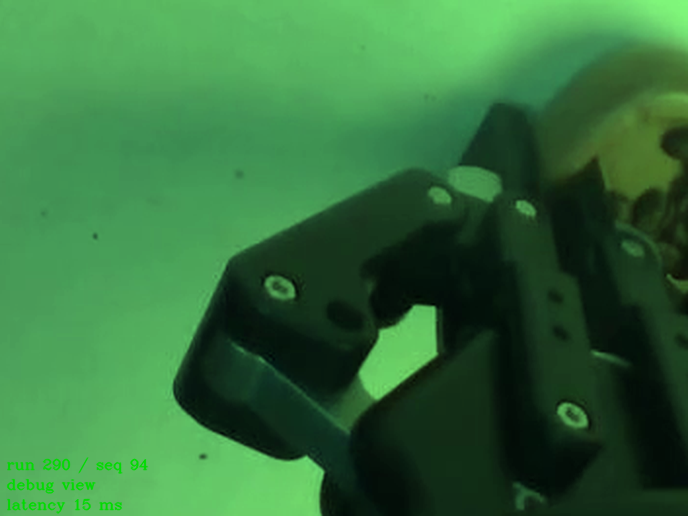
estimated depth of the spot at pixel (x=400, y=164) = 0.27 m
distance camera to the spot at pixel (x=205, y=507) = 0.33 m
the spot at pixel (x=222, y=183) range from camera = 0.27 m
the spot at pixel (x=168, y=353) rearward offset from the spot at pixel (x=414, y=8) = 0.05 m
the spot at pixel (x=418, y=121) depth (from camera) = 0.27 m
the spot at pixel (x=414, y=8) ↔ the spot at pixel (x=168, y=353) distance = 0.11 m
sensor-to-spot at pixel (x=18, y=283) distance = 0.28 m
